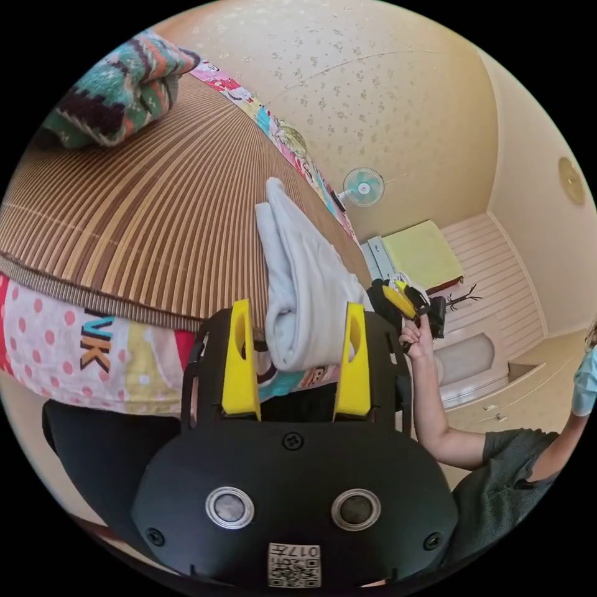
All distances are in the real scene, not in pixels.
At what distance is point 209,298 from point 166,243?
0.075 m

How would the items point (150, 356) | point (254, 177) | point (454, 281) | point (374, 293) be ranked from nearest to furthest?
1. point (150, 356)
2. point (254, 177)
3. point (374, 293)
4. point (454, 281)

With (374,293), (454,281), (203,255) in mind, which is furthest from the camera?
(454,281)

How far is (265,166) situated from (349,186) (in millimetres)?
1346

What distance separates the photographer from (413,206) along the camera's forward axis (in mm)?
1957

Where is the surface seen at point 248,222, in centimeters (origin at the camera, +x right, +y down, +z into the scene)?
(-9.1, -13.9, 27.0)

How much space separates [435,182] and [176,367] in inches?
113.17

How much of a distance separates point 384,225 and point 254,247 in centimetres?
265.5

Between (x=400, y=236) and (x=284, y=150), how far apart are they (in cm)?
236.3

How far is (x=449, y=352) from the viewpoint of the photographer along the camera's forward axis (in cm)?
201.7

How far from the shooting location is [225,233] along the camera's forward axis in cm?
21.6

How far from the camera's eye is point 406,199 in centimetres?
184.6

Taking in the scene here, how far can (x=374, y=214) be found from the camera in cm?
210.1

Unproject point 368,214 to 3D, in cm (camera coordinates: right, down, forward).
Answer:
(89.6, -121.9, 208.4)

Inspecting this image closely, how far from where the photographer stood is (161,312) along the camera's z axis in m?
0.126

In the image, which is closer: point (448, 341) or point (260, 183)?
point (260, 183)

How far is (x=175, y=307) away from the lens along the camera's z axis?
0.137 metres

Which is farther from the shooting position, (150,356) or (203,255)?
(203,255)

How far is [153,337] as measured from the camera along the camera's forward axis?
0.118 metres

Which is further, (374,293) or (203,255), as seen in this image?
(374,293)

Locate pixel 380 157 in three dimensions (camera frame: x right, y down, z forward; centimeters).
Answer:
(81.2, -153.0, 132.2)

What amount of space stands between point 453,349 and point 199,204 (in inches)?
122.99

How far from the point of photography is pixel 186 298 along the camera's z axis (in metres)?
0.149
